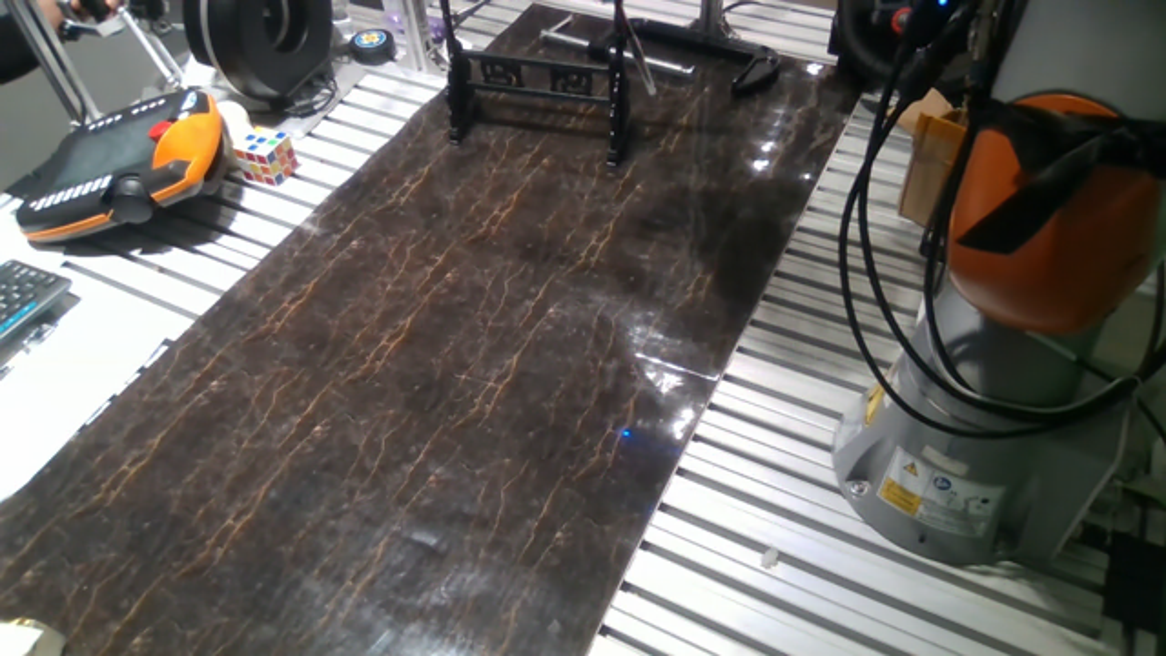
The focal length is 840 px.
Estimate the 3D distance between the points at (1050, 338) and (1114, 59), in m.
0.163
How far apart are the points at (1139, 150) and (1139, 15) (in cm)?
6.9
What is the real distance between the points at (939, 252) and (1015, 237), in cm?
6.3
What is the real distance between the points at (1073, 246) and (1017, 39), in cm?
12.4
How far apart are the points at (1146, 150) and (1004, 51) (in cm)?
10.0
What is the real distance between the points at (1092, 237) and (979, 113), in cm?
10.2
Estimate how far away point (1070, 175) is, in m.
0.464
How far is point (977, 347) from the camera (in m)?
0.554
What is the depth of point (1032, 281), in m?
0.493
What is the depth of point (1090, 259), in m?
0.473
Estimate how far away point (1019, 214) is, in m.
0.486
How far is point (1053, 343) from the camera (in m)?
0.511
